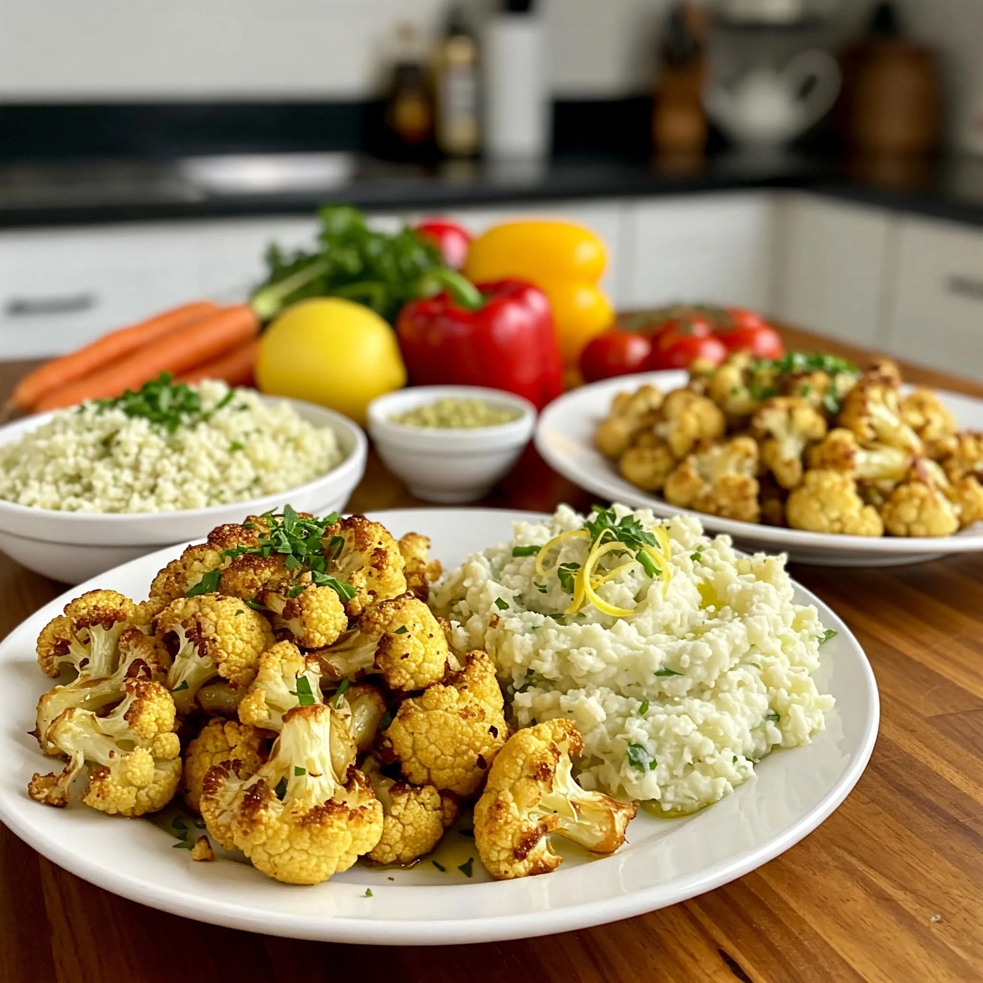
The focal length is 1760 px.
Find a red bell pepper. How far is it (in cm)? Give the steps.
Position in the image: (483, 338)
Edges: (400, 317), (559, 356)
Apparent size = sqrt((559 - 400)^2 + (356 - 317)^2) = 164 px
Real size: about 8.5 cm
Distance from the camera = focal length * real size / apparent size = 1760 * 8.5 / 164 = 91.2 cm
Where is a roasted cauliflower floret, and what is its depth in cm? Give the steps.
Position in the image: (295, 806)
Edges: (202, 792), (381, 816)
Apparent size = sqrt((381 - 202)^2 + (816 - 792)^2) = 181 px
Real size: about 5.6 cm
Distance from the camera = focal length * real size / apparent size = 1760 * 5.6 / 181 = 54.5 cm
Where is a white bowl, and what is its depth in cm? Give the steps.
Position in the image: (449, 448)
Edges: (373, 438), (528, 442)
Apparent size = sqrt((528 - 373)^2 + (442 - 438)^2) = 155 px
Real size: about 7.0 cm
Distance from the camera = focal length * real size / apparent size = 1760 * 7.0 / 155 = 79.5 cm
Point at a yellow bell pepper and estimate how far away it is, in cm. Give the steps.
Position in the image: (550, 272)
Edges: (494, 227), (611, 323)
Apparent size = sqrt((611 - 494)^2 + (323 - 227)^2) = 151 px
Real size: about 8.9 cm
Distance from the camera = focal length * real size / apparent size = 1760 * 8.9 / 151 = 103.7 cm
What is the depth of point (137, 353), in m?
0.92
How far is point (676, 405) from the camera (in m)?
0.77
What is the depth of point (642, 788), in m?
0.57
